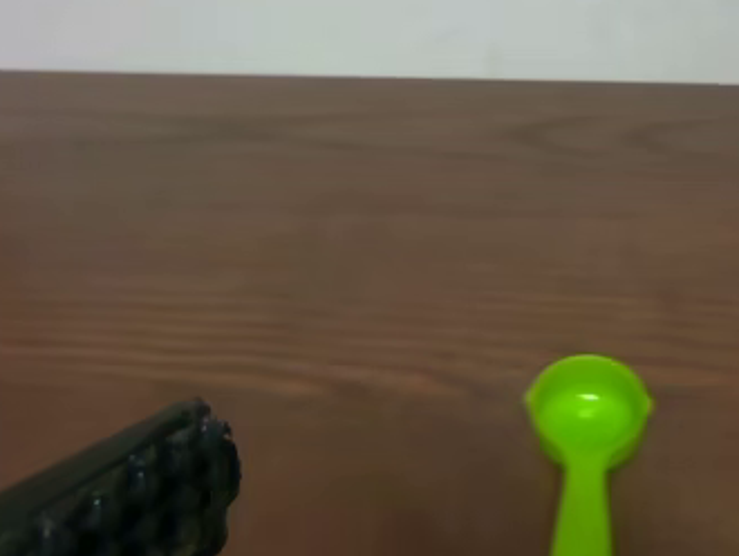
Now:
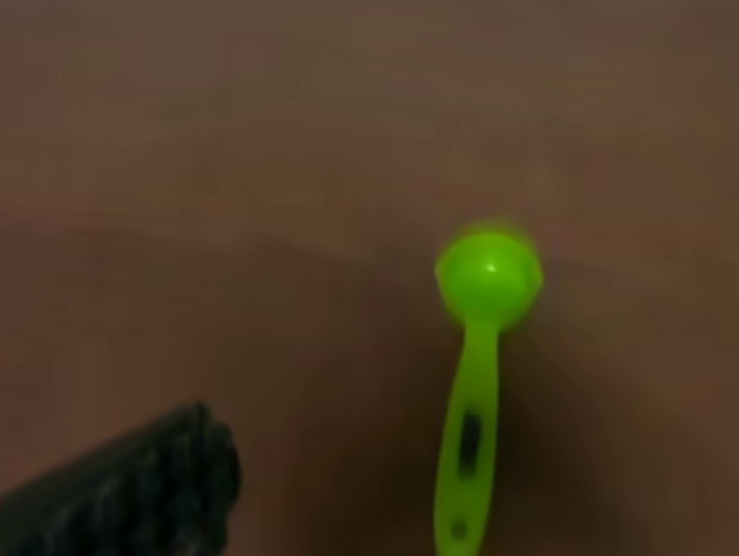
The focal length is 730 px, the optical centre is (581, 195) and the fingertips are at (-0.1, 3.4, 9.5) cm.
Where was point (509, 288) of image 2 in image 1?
[612, 419]
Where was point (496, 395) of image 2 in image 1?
[608, 537]
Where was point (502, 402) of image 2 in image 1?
[616, 552]
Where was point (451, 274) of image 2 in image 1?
[544, 407]
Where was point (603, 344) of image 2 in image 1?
[728, 477]
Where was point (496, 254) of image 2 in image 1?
[593, 383]
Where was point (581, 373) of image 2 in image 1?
[706, 513]
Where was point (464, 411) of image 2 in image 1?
out of view
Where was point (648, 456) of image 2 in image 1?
out of view
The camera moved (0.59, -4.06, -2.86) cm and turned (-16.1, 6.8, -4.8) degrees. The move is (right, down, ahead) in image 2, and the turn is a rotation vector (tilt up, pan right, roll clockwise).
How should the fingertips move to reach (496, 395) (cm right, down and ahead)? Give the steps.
Same point in image 1: (608, 537)
Lens distortion: small
Corrected for the turn = (608, 537) rotated by (16.1, -6.8, 4.8) degrees = (504, 309)
Shift in y = 309 − 395 = -86 px
Pixels from centre = 309 − 195 = 114 px
Depth = (focal length × move down − pixels from centre × move ahead) ÷ shift = (730 × (-4.06) − 114 × (-2.86)) ÷ (-86) = (-2963.8 − (-326.04)) ÷ (-86) = -2637.76 ÷ (-86) = 30.7 cm
Right of the camera = (x − centre x) × depth ÷ focal length = (496 − 581) × 30.7 ÷ 730 = -3.6 cm
Down from the camera = (y − centre y) × depth ÷ focal length = (395 − 195) × 30.7 ÷ 730 = 8.4 cm
From the fingertips = (right, down, depth) − fingertips = (-3.6, 8.4, 30.7) − (-0.1, 3.4, 9.5) = (-3.5, 5.0, 21.2) cm
Between the fingers? no
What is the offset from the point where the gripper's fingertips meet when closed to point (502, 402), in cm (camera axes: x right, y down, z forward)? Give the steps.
Same point in image 1: (616, 552)
Lens distortion: small
Corrected for the turn = (616, 552) rotated by (16.1, -6.8, 4.8) degrees = (510, 322)
Shift in y = 322 − 402 = -80 px
Pixels from centre = 322 − 195 = 127 px
Depth = (focal length × move down − pixels from centre × move ahead) ÷ shift = (730 × (-4.06) − 127 × (-2.86)) ÷ (-80) = (-2963.8 − (-363.22)) ÷ (-80) = -2600.58 ÷ (-80) = 32.5 cm
Right of the camera = (x − centre x) × depth ÷ focal length = (502 − 581) × 32.5 ÷ 730 = -3.5 cm
Down from the camera = (y − centre y) × depth ÷ focal length = (402 − 195) × 32.5 ÷ 730 = 9.2 cm
From the fingertips = (right, down, depth) − fingertips = (-3.5, 9.2, 32.5) − (-0.1, 3.4, 9.5) = (-3.4, 5.8, 23.0) cm
Between the fingers? no
